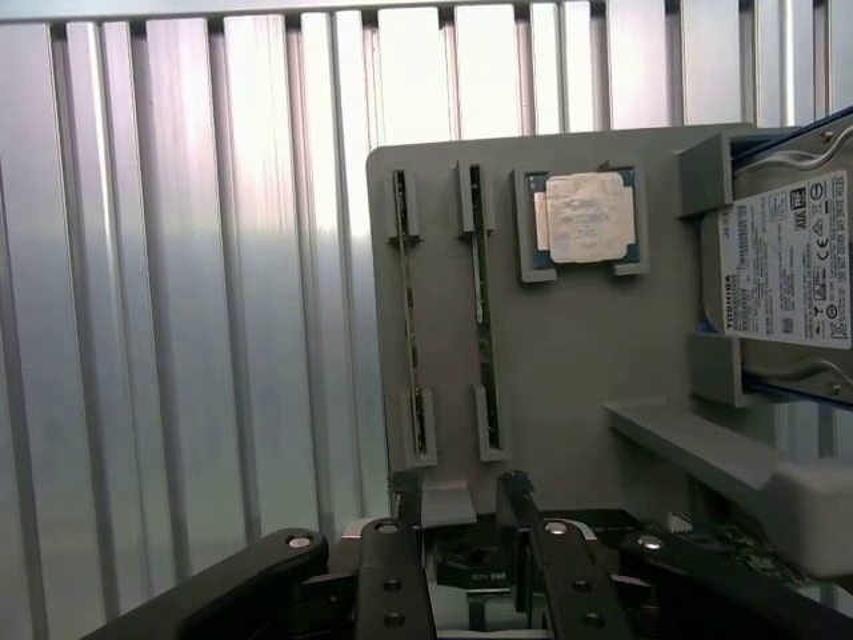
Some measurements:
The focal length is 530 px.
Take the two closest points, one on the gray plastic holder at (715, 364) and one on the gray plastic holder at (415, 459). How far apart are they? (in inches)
~5 inches
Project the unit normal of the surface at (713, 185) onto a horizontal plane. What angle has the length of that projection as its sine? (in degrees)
~87°
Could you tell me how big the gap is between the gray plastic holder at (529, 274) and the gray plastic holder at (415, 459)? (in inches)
~3 inches
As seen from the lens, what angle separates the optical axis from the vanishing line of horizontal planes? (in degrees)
~88°
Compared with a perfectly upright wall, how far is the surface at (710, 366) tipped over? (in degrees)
~2°
